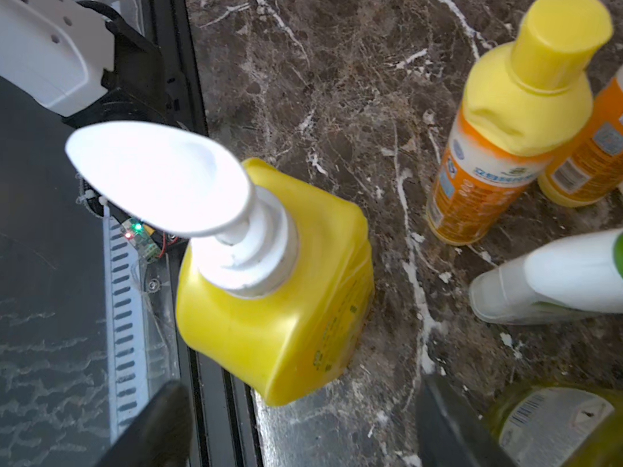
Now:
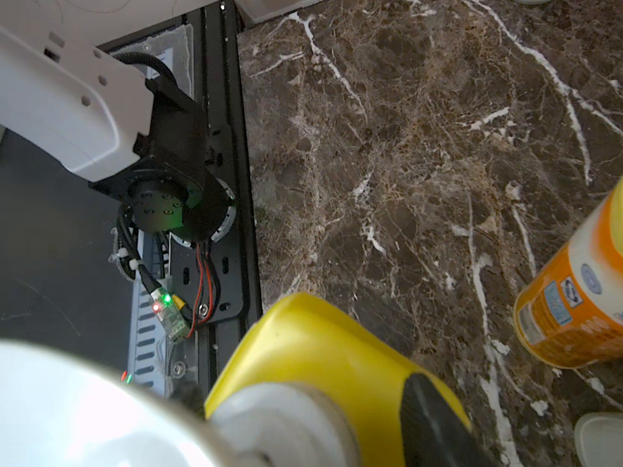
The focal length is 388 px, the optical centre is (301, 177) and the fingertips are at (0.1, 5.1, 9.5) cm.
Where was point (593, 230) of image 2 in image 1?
[458, 114]
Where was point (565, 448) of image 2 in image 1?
[462, 303]
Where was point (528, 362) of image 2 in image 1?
[437, 245]
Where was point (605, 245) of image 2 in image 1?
[462, 121]
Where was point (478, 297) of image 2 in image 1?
[401, 202]
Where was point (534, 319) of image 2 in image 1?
[437, 206]
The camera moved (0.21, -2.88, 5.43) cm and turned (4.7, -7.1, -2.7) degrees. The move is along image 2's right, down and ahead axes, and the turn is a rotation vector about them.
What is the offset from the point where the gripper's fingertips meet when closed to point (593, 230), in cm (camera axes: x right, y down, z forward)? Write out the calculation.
In image 1: (458, 114)
Lens distortion: small, but non-square pixels can throw off triangulation
Estimated depth ≈ 14.4 cm
Right of the camera ≈ 10.8 cm
Down from the camera ≈ 1.8 cm
Offset = (right, down, depth) − fingertips = (10.8, 1.8, 14.4) − (0.1, 5.1, 9.5) = (10.7, -3.3, 4.9) cm
Between the fingers? no
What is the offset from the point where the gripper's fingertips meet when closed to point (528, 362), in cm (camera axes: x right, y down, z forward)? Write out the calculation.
In image 1: (437, 245)
Lens distortion: small, but non-square pixels can throw off triangulation
Estimated depth ≈ 27.4 cm
Right of the camera ≈ 16.0 cm
Down from the camera ≈ 12.2 cm
Offset = (right, down, depth) − fingertips = (16.0, 12.2, 27.4) − (0.1, 5.1, 9.5) = (15.9, 7.1, 17.9) cm
Between the fingers? no
